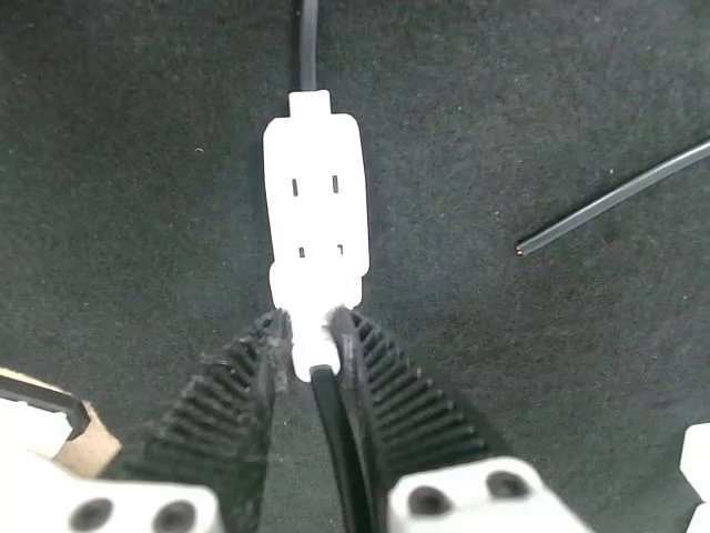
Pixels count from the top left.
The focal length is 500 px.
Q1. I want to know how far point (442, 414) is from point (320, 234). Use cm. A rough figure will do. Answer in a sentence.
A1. Measured point to point, point (442, 414) and point (320, 234) are 7 cm apart.

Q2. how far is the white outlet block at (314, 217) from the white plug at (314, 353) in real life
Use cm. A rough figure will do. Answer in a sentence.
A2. The Euclidean distance from the white plug at (314, 353) to the white outlet block at (314, 217) measures 4 cm.

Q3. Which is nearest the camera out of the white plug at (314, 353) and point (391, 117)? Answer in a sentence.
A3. In the depth comparison of the white plug at (314, 353) and point (391, 117), the closer one is the white plug at (314, 353).

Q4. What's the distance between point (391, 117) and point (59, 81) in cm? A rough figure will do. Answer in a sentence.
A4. Point (391, 117) and point (59, 81) sit about 10 cm from each other.

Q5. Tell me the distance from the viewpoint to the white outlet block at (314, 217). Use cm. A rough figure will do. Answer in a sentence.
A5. The estimated depth of the white outlet block at (314, 217) from the camera is 14 cm.

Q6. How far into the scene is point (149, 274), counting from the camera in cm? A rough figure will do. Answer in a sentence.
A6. The z-distance from the camera to point (149, 274) is 18 cm.

